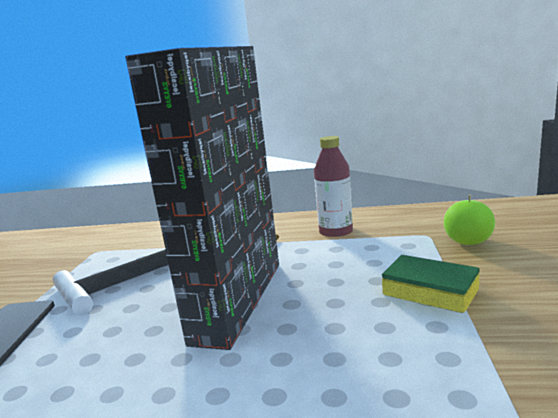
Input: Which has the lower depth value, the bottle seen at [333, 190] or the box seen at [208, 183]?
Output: the box
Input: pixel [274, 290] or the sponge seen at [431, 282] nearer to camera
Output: the sponge seen at [431, 282]
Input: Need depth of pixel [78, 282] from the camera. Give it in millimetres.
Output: 613 mm
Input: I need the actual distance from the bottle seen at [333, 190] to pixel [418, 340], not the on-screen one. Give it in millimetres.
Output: 308 mm
